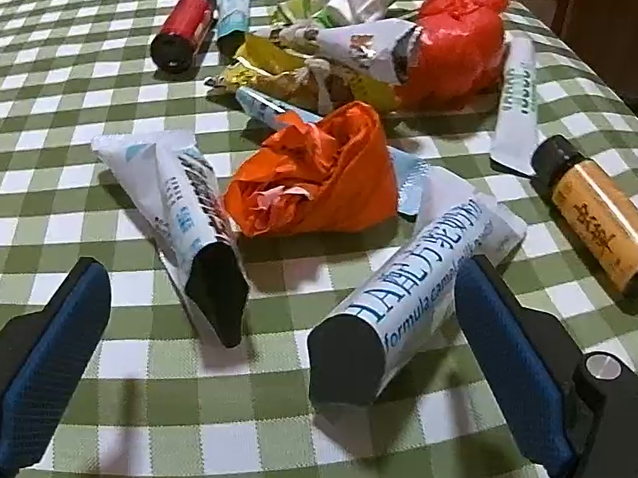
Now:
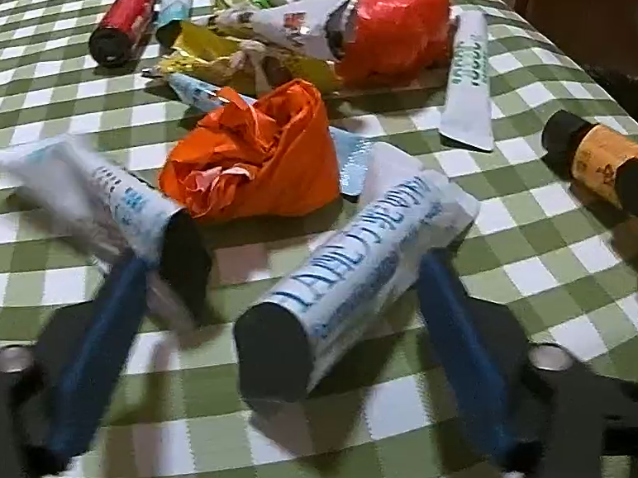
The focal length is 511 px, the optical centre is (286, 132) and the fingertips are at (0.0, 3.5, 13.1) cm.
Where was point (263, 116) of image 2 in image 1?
[325, 135]
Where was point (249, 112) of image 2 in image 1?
[310, 134]
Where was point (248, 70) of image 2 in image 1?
[312, 87]
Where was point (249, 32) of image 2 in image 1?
[315, 49]
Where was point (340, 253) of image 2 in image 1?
[406, 270]
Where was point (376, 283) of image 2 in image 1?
[436, 299]
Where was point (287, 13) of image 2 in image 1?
[354, 35]
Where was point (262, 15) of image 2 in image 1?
[328, 34]
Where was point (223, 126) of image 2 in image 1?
[285, 147]
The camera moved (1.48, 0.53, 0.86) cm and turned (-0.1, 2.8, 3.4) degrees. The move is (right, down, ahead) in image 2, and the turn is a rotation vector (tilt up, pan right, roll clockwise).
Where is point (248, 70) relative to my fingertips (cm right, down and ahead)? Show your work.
Match in image 1: (312, 87)
Lens distortion: small
Corrected for the turn = (312, 87) rotated by (0.1, -2.8, -3.4) degrees = (284, 85)
Shift in x = 284 − 248 = 36 px
Pixels from centre = 284 − 286 = -2 px
Depth = (focal length × move right − pixels from centre × move ahead) ÷ shift = (511 × 1.48 − (-2) × 0.86) ÷ 36 = (756.28 − (-1.72)) ÷ 36 = 758 ÷ 36 = 21.1 cm
Right of the camera = (x − centre x) × depth ÷ focal length = (248 − 286) × 21.1 ÷ 511 = -1.6 cm
Down from the camera = (y − centre y) × depth ÷ focal length = (70 − 132) × 21.1 ÷ 511 = -2.6 cm
Offset = (right, down, depth) − fingertips = (-1.6, -2.6, 21.1) − (0.0, 3.5, 13.1) = (-1.6, -6.1, 8.0) cm
Between the fingers? no
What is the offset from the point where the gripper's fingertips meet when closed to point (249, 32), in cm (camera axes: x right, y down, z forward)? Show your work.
Match in image 1: (315, 49)
Lens distortion: small
Corrected for the turn = (315, 49) rotated by (0.1, -2.8, -3.4) degrees = (285, 47)
Shift in x = 285 − 249 = 36 px
Pixels from centre = 285 − 286 = -1 px
Depth = (focal length × move right − pixels from centre × move ahead) ÷ shift = (511 × 1.48 − (-1) × 0.86) ÷ 36 = (756.28 − (-0.86)) ÷ 36 = 757.14 ÷ 36 = 21.0 cm
Right of the camera = (x − centre x) × depth ÷ focal length = (249 − 286) × 21.0 ÷ 511 = -1.5 cm
Down from the camera = (y − centre y) × depth ÷ focal length = (32 − 132) × 21.0 ÷ 511 = -4.1 cm
Offset = (right, down, depth) − fingertips = (-1.5, -4.1, 21.0) − (0.0, 3.5, 13.1) = (-1.5, -7.6, 7.9) cm
Between the fingers? no
